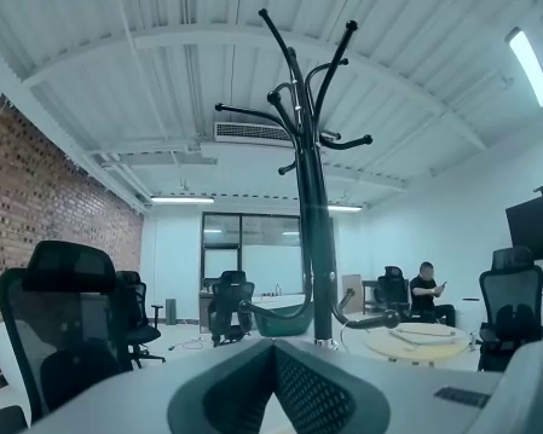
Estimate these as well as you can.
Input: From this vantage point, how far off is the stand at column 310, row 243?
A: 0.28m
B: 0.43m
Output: B
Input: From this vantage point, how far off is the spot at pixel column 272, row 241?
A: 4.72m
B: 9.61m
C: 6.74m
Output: C
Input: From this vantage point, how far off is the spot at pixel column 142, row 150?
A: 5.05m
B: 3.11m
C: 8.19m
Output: B
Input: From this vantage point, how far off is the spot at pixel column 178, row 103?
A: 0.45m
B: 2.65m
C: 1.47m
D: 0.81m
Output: B
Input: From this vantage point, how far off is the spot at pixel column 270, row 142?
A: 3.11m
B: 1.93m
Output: A
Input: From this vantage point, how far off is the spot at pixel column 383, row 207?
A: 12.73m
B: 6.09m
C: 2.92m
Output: B
